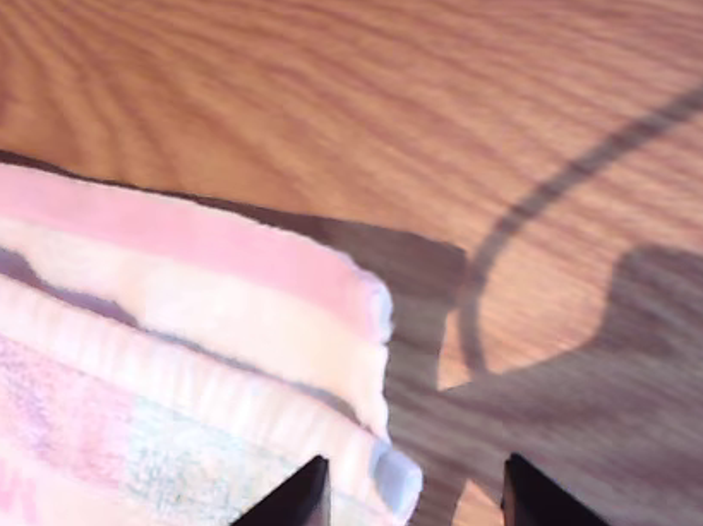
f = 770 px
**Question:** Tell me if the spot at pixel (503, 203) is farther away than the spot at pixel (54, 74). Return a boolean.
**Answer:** False

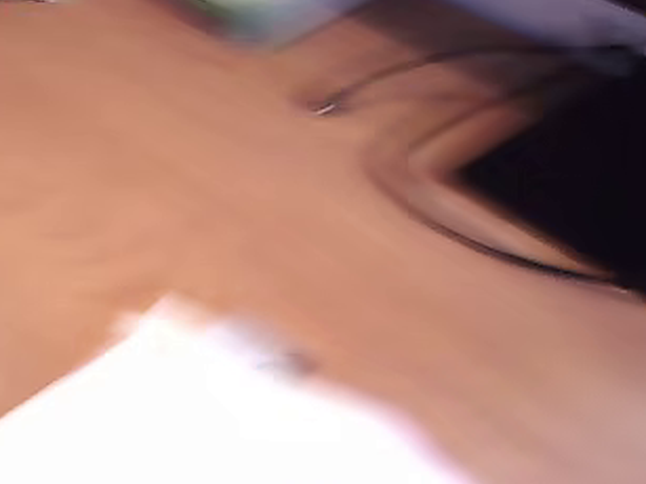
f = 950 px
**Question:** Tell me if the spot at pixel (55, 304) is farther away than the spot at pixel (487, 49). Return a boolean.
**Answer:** False

